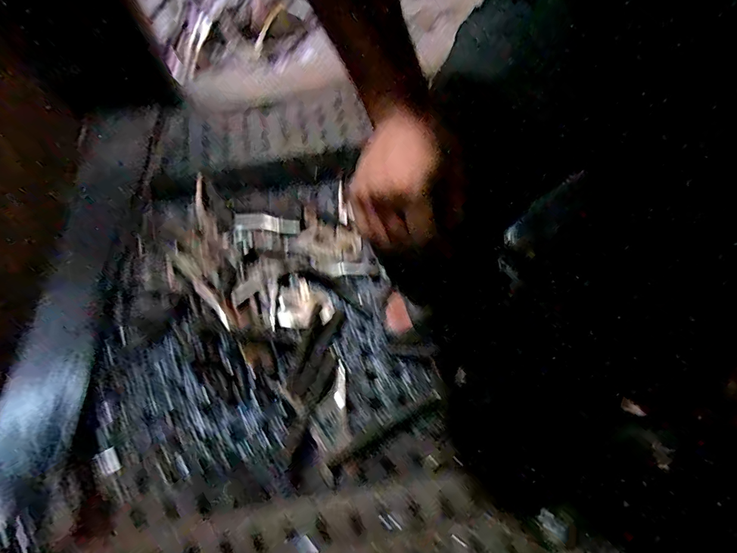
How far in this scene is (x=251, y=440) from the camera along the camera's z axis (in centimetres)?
70.5

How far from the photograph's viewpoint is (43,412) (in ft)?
2.28

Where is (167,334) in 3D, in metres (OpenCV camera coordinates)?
(-0.399, 0.114, 0.802)

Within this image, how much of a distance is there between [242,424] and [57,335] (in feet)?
1.27

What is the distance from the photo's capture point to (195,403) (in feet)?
2.48

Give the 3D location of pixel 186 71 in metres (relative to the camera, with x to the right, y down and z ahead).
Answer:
(-0.735, -0.825, 1.631)

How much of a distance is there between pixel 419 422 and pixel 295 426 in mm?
217

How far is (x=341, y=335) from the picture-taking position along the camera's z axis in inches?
31.38

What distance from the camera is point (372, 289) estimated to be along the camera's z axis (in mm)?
842

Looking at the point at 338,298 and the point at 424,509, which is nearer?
the point at 424,509

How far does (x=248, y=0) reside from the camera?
1.87m

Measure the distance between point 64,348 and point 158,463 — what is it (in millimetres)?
281

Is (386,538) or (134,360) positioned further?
(134,360)

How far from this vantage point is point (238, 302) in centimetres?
80.4

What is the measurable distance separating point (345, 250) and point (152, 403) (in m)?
0.48

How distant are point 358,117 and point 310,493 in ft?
2.99

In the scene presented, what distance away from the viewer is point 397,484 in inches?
25.46

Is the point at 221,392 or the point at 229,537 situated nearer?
the point at 229,537

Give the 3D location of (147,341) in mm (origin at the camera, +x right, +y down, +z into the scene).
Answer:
(-433, 127, 793)

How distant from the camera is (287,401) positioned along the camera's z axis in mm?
724

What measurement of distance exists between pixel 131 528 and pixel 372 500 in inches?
14.69
